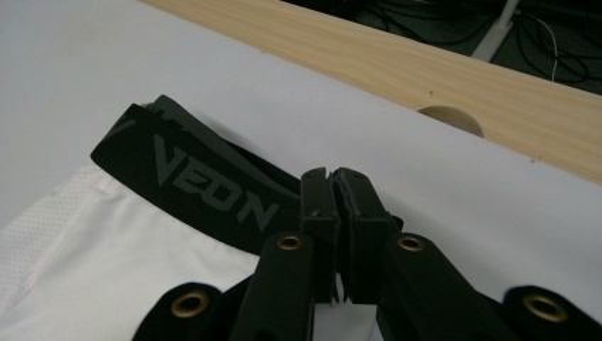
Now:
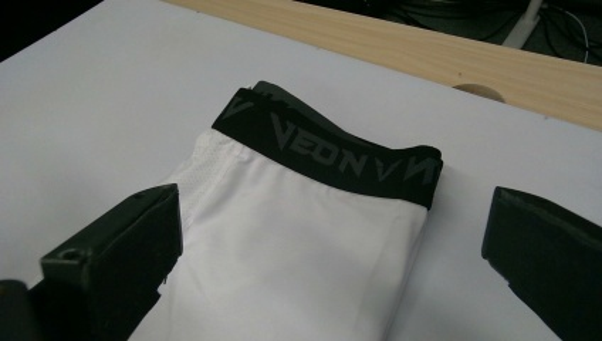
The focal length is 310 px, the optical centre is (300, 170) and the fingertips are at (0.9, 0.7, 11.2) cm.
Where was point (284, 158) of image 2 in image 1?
[161, 197]
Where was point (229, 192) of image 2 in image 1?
[87, 242]
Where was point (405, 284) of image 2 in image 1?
out of view
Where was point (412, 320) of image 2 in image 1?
out of view
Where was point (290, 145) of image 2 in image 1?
[174, 180]
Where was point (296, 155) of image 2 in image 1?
[179, 194]
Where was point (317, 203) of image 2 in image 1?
[198, 264]
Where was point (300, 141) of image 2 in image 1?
[189, 175]
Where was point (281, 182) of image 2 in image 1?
[155, 231]
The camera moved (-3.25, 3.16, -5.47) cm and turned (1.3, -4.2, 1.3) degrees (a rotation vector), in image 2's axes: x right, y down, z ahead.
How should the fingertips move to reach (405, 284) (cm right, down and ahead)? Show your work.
In image 1: out of view, so can't triangulate
Depth by eye ~ 16.5 cm
Right of the camera = (x - centre x) * depth / focal length = (405 - 300) * 16.5 / 310 = 5.6 cm
Down from the camera = (y - centre y) * depth / focal length = (284 - 170) * 16.5 / 310 = 6.1 cm
From the fingertips = (right, down, depth) - fingertips = (5.6, 6.1, 16.5) - (0.9, 0.7, 11.2) = (4.7, 5.4, 5.3) cm
Between the fingers? no
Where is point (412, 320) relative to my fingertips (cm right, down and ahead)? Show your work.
In image 1: out of view, so can't triangulate
Depth by eye ~ 15.5 cm
Right of the camera = (x - centre x) * depth / focal length = (412 - 300) * 15.5 / 310 = 5.6 cm
Down from the camera = (y - centre y) * depth / focal length = (320 - 170) * 15.5 / 310 = 7.5 cm
From the fingertips = (right, down, depth) - fingertips = (5.6, 7.5, 15.5) - (0.9, 0.7, 11.2) = (4.7, 6.8, 4.3) cm
Between the fingers? no
